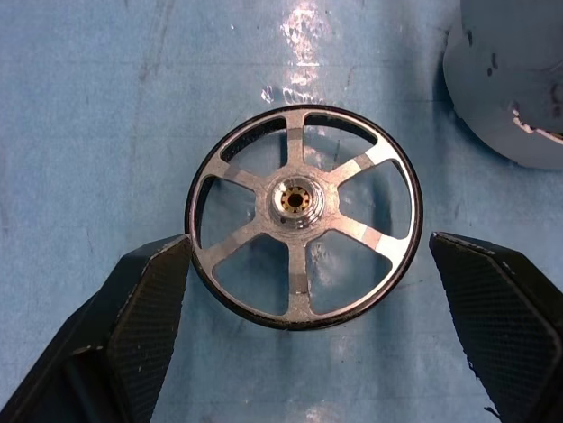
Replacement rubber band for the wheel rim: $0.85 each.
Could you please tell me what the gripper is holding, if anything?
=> The gripper doesn't appear to be holding anything, as its two dark fingers are open.
How far would I have to move to get from the spoked rotor located at [302, 216] to the point at [140, 322] in a straight line?
=> 2.3 in.
For the point at [298, 43] and the point at [369, 230], whose distance to the camera is larger?
=> The point at [298, 43].
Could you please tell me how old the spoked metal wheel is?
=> I can't tell its age from the photo.
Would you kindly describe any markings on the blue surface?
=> The blue surface has faint scratches and scuff marks.
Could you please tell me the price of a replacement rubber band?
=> $0.85 each
